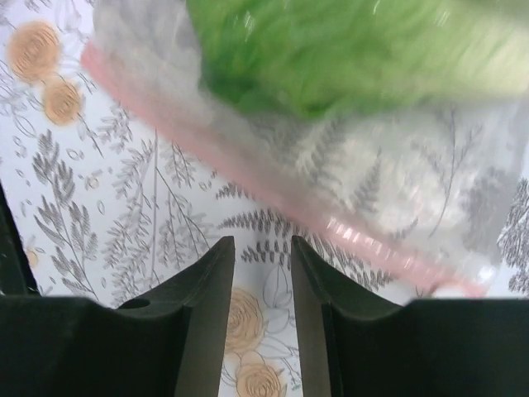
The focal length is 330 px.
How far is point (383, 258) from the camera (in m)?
0.18
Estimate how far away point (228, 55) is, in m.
0.19
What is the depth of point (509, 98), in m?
0.17
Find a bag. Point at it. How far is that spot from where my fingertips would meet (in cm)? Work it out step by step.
Where the fingertips would meet: at (261, 244), depth: about 14.9 cm
Bag: at (408, 188), depth: about 17.7 cm
Ahead = object depth - fingertip depth = 17.7 - 14.9 = 2.8 cm
Right of the fingertips: about 8.0 cm
Down from the fingertips: about -2.7 cm
Total distance = sqrt(ahead^2 + right^2 + down^2) = sqrt(2.8^2 + 8.0^2 + (-2.7)^2) = 8.9 cm
